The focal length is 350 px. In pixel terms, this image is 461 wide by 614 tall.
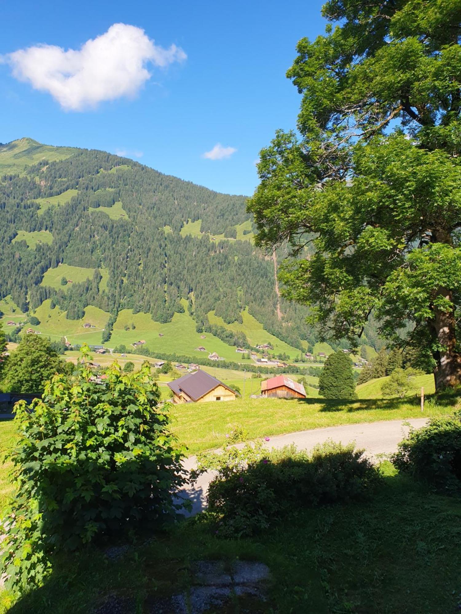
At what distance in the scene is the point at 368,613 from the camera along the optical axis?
13.7 ft

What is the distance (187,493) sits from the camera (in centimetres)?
903

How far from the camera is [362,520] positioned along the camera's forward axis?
21.1 ft

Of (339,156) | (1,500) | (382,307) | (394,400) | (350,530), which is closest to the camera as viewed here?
(350,530)

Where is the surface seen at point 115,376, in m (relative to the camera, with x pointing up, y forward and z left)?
(-1.16, 5.89, 1.92)

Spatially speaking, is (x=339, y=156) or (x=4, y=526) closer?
(x=4, y=526)

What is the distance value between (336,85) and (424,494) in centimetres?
1454

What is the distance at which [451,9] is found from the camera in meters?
11.3

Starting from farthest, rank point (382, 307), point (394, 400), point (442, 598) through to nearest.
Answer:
1. point (394, 400)
2. point (382, 307)
3. point (442, 598)

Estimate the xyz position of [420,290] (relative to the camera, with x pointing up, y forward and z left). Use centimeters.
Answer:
(46, 996, -535)

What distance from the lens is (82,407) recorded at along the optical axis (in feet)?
18.2

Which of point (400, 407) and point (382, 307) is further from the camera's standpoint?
point (400, 407)

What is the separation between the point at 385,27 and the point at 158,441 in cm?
1783

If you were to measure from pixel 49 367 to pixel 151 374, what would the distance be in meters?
65.3

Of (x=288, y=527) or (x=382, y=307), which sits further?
(x=382, y=307)

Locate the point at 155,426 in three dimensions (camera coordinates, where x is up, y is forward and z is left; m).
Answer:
(-1.97, 5.84, 1.23)

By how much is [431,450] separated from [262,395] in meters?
66.1

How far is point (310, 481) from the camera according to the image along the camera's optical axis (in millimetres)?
7137

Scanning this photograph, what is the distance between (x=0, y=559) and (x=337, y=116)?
656 inches

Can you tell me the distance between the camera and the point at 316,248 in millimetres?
13867

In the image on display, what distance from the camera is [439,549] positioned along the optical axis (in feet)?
17.4

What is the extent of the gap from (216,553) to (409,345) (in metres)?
12.4

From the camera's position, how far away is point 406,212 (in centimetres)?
1040
